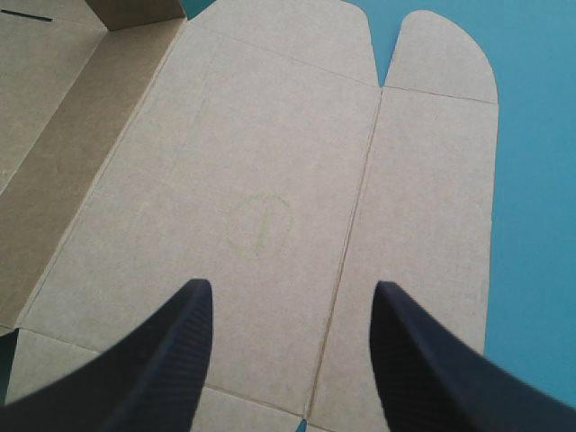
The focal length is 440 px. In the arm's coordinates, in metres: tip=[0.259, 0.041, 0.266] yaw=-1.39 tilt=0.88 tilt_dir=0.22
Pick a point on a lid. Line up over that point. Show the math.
Lid: at (244, 189)
Going straight down, the gripper lands at: (297, 391)
Error right in the image ~ -0.043 m
Error up in the image ~ 0.144 m
Image right, in the arm's axes = (cos(yaw), sin(yaw)) = (cos(-1.39), sin(-1.39)) = (0.180, -0.984)
Image up, in the arm's axes = (-sin(yaw), cos(yaw)) = (0.984, 0.180)
Move = error right * image right + error up * image up = -0.043 * (0.180, -0.984) + 0.144 * (0.984, 0.180) = (0.134, 0.068) m
Target = tip + move = (0.259, 0.041) + (0.134, 0.068) = (0.393, 0.109) m
Length of the move = sqrt(0.134**2 + 0.068**2) = 0.150 m
Lined up before the move (within 0.02 m)? 0.150 >= 0.02, so no
